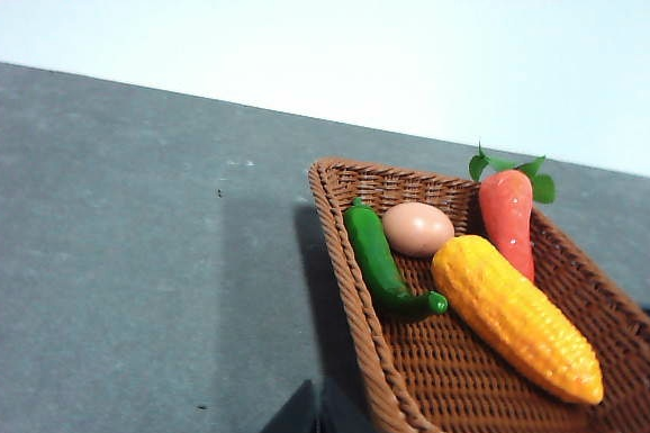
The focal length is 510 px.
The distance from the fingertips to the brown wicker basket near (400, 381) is ten centimetres.
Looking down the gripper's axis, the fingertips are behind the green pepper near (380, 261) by twenty-two centimetres.
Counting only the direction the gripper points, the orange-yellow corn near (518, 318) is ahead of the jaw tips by seventeen centimetres.
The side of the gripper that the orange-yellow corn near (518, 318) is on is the right.
